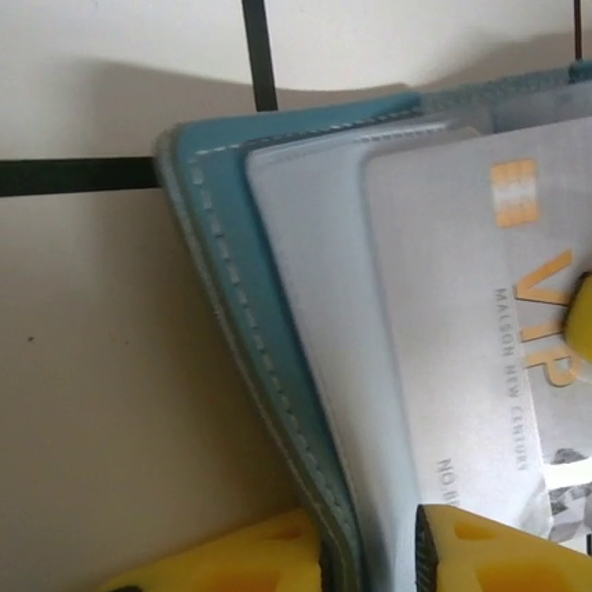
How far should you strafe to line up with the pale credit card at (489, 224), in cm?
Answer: right by 1.9cm
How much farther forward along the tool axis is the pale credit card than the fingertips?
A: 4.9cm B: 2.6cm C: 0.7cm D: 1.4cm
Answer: B: 2.6cm
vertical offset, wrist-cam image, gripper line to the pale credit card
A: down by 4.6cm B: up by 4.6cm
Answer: B: up by 4.6cm
